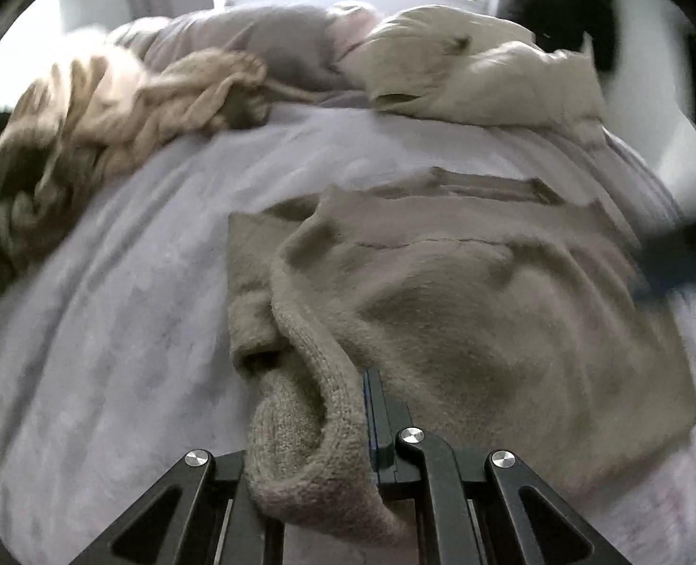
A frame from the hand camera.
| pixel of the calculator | Calculator not visible |
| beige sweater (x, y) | <467, 330> |
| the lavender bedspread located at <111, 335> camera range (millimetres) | 185 |
